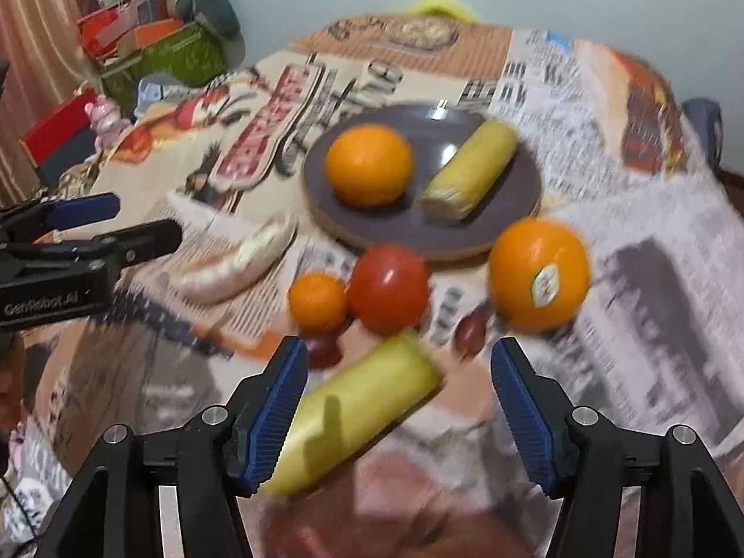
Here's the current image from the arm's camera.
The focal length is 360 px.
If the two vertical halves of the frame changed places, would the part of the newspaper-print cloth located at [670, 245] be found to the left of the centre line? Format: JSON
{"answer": "yes"}
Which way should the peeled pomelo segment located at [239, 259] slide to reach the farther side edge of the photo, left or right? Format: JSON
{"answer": "right"}
